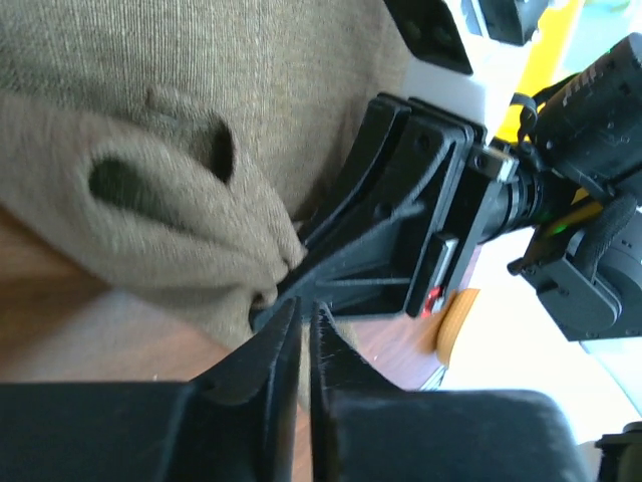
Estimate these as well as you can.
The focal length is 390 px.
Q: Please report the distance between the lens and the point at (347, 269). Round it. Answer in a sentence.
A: The camera sees the point at (347, 269) at a depth of 19 cm.
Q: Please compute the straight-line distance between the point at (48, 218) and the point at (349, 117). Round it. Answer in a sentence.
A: The actual distance between the point at (48, 218) and the point at (349, 117) is close to 15 cm.
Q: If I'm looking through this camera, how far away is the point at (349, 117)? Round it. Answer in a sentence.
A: The point at (349, 117) lies at roughly 21 cm from the camera.
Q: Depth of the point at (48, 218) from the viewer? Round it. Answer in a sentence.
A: The z-distance from the camera to the point at (48, 218) is 10 cm.
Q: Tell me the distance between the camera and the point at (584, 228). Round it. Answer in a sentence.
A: The estimated depth of the point at (584, 228) from the camera is 21 cm.
